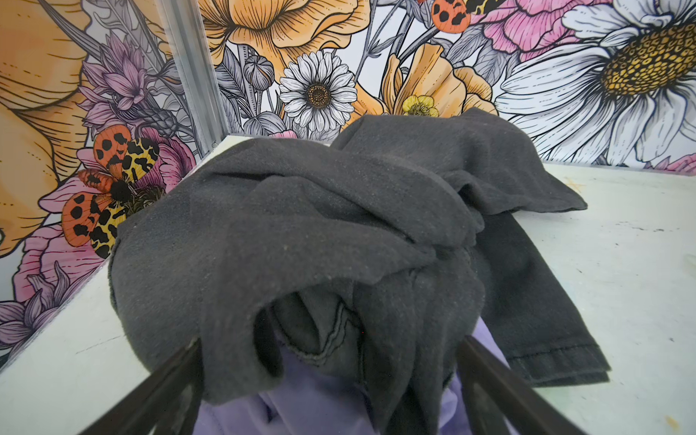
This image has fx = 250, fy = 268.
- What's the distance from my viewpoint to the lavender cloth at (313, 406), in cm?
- 11.8 centimetres.
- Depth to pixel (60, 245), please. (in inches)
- 9.5 inches.
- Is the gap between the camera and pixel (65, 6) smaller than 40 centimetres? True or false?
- True.
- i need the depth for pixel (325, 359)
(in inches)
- 4.5 inches.
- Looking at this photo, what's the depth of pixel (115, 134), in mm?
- 283 millimetres.
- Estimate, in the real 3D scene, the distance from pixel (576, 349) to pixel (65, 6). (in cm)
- 49.6 centimetres.
